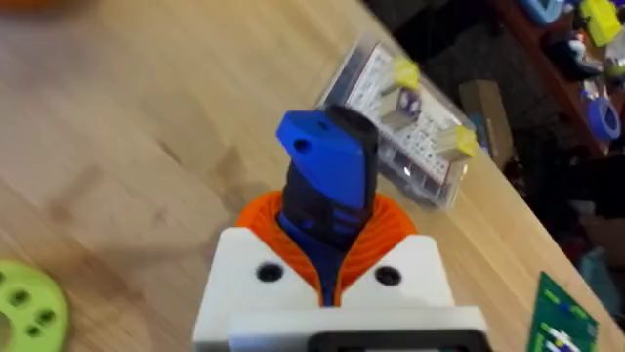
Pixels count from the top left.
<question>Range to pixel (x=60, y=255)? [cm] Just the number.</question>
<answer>25.2</answer>
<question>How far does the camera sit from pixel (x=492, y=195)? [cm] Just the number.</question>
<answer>57.6</answer>
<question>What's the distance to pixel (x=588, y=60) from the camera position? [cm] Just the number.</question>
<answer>128.7</answer>
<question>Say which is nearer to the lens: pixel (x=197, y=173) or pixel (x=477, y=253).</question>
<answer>pixel (x=197, y=173)</answer>
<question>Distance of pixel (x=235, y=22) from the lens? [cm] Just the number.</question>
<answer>37.7</answer>
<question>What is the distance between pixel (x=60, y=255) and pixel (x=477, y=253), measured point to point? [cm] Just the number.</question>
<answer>50.3</answer>
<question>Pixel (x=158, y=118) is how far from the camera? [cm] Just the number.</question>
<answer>31.0</answer>
